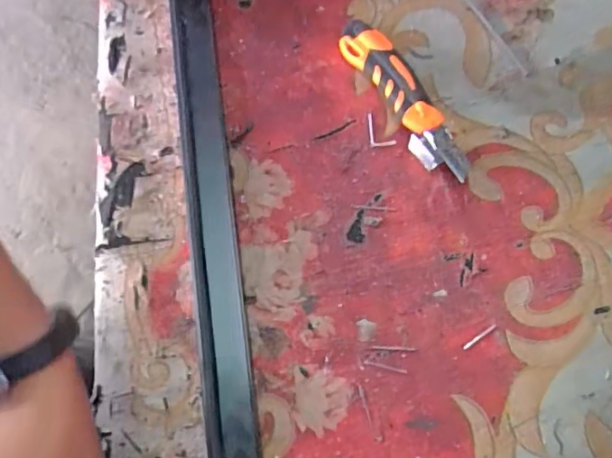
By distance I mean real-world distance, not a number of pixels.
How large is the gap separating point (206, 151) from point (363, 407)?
27.2 centimetres

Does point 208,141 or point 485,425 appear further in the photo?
point 208,141

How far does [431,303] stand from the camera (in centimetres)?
47.5

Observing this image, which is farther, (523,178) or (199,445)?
(523,178)

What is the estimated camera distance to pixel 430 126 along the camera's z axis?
50.7 cm

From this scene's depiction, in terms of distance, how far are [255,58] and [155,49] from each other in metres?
0.102

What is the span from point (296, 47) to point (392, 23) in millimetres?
105

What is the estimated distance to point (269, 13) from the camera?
569 millimetres

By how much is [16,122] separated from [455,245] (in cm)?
131.4

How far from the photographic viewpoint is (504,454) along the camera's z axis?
0.435m

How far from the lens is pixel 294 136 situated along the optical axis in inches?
20.64

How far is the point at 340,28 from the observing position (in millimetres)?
566

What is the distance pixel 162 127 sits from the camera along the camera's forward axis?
0.536 metres

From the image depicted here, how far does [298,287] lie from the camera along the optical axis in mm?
480

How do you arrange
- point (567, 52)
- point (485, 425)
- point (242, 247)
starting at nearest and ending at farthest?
point (485, 425) → point (242, 247) → point (567, 52)

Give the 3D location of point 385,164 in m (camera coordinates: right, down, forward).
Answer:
(0.075, -0.061, 0.517)

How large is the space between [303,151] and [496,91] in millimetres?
201

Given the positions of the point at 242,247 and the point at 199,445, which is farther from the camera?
the point at 242,247

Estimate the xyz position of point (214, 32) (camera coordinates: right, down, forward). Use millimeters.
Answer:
(-95, -203, 566)

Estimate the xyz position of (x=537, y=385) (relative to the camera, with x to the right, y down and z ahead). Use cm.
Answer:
(19.1, 12.9, 45.2)

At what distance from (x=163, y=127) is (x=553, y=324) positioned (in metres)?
0.399

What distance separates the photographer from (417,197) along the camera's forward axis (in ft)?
1.654

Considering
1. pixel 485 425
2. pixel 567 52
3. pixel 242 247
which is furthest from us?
pixel 567 52
